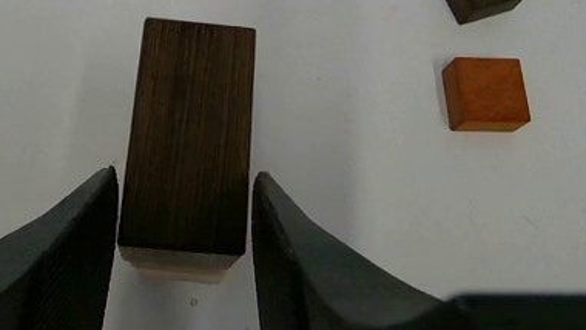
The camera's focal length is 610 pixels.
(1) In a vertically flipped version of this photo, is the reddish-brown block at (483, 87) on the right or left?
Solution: right
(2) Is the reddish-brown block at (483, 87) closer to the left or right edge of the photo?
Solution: right
